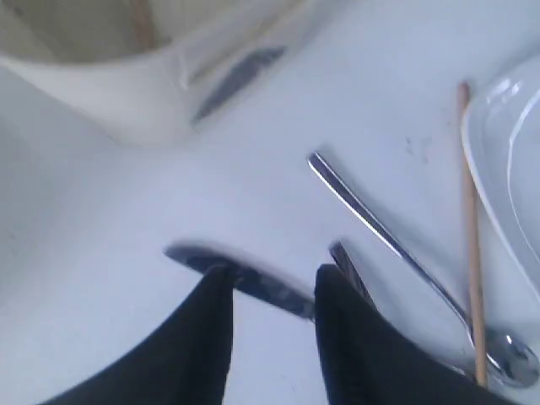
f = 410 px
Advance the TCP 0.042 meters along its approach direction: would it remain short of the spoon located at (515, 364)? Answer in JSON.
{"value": true}
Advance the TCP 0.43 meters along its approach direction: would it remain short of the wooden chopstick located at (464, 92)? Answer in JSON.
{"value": false}
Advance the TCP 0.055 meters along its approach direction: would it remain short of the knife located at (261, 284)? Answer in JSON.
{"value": true}
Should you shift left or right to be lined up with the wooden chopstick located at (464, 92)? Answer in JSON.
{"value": "right"}
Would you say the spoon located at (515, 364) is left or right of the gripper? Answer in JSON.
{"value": "right"}
